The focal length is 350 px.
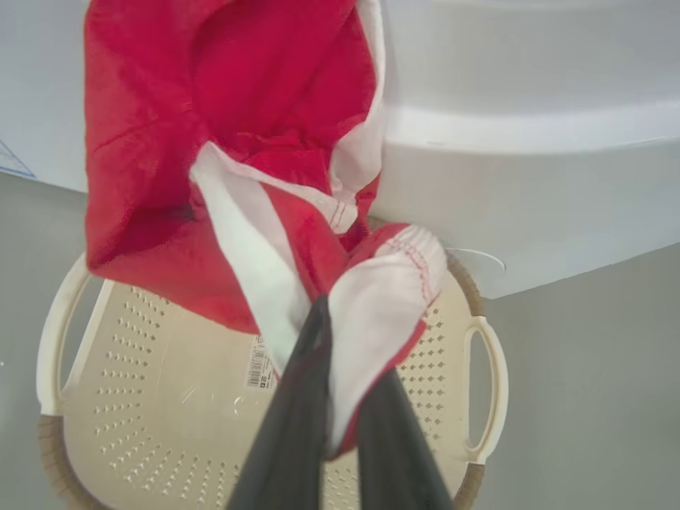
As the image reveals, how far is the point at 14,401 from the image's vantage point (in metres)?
0.278

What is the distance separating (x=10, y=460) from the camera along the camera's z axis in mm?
264

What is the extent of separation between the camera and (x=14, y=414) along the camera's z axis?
27.5 centimetres

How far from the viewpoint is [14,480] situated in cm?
26.1

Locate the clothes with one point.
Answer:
(226,128)

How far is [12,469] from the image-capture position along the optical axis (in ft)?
0.861

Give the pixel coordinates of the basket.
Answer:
(119, 397)
